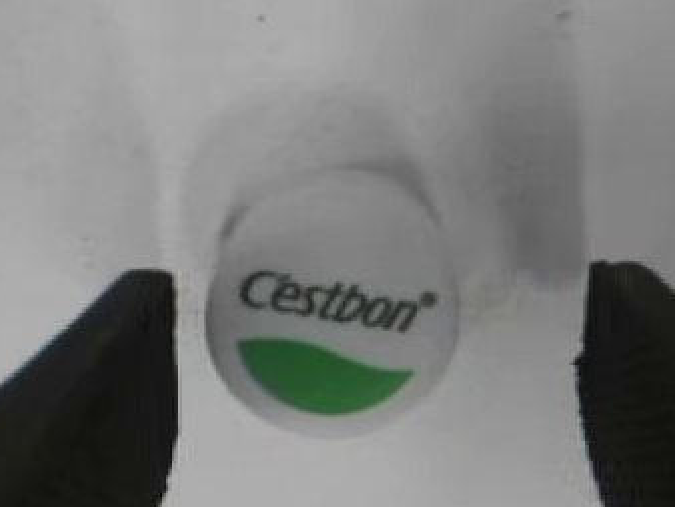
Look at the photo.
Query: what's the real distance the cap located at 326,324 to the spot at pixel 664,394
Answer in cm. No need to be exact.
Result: About 4 cm
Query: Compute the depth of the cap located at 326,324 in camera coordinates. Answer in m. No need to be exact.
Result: About 0.11 m
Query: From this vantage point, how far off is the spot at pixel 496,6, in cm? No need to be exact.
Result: About 11 cm
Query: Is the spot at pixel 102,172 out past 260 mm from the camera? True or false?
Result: False
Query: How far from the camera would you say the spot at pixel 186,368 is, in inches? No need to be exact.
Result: About 5 in
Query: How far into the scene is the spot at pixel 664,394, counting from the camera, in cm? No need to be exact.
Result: About 9 cm
